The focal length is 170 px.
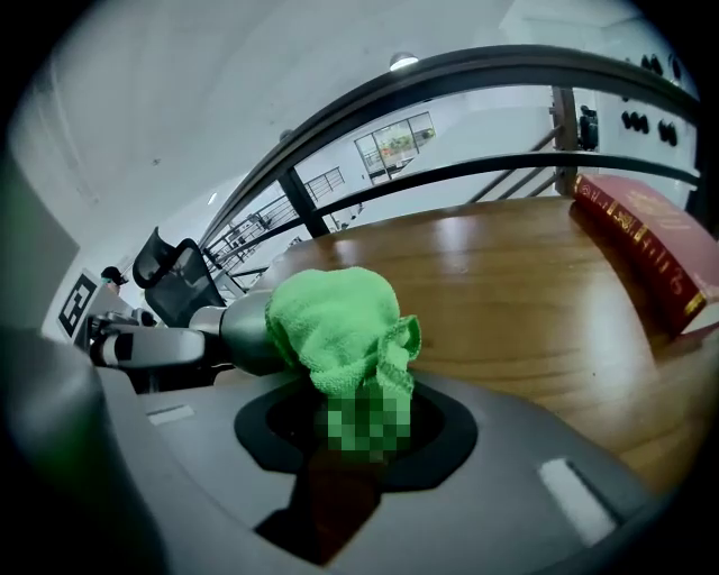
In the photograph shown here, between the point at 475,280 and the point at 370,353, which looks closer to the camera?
the point at 370,353

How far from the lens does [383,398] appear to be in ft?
0.23

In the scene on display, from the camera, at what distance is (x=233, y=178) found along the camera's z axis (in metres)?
3.39

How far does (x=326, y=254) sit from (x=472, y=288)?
0.943 ft

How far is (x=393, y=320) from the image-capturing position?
0.318 feet

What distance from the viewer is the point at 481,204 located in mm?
257

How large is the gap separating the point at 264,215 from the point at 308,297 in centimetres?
540.1

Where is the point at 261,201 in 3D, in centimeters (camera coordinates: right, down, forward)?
(-316.5, -251.5, 463.9)

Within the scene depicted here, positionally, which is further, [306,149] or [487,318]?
[306,149]

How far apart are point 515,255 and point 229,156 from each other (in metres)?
5.12

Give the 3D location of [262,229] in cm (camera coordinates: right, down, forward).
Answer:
(-283.8, -147.1, 436.8)

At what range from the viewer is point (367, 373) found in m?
0.08

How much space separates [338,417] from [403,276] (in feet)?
0.55

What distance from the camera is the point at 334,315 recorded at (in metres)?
0.09

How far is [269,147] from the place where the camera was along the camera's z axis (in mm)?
3549

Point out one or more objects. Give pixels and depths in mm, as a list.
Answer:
- bunched green cloth (334, 327): 81 mm

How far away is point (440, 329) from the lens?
0.14m
